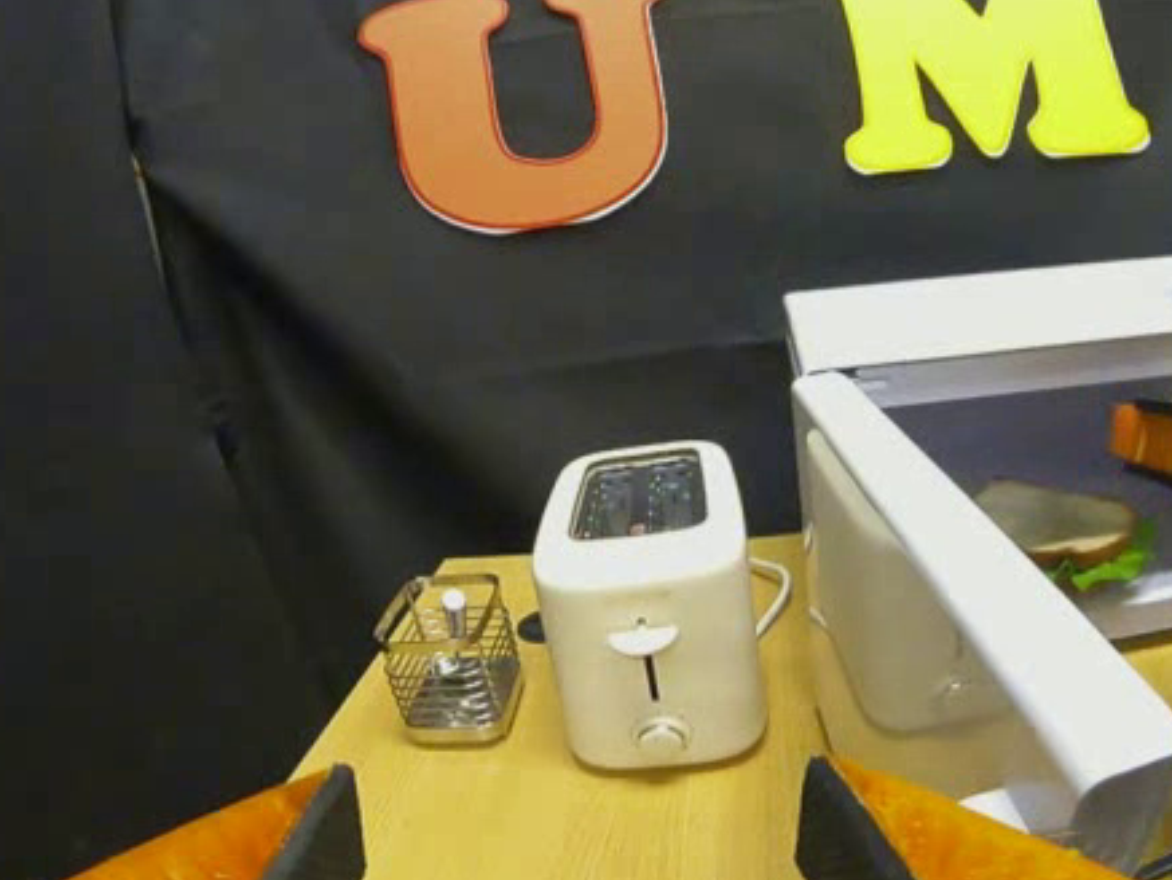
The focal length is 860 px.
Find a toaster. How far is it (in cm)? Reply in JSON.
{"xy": [653, 605], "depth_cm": 44.1}
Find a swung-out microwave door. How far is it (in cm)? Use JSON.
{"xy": [996, 650], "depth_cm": 18.9}
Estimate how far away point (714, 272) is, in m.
0.83
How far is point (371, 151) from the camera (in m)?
0.80
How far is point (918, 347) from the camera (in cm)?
46.7
